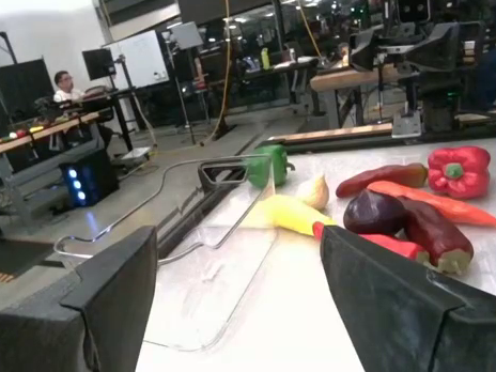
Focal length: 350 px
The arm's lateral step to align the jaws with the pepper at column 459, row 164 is 30.6 centimeters right.
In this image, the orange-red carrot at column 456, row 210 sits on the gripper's right.
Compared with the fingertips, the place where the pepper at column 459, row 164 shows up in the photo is higher.
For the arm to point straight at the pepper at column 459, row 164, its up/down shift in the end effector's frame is 7.0 centimeters down.
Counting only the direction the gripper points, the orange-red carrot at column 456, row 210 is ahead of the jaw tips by 26.5 centimeters.
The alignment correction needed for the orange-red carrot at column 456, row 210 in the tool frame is 27.6 centimeters right and 10.9 centimeters down.
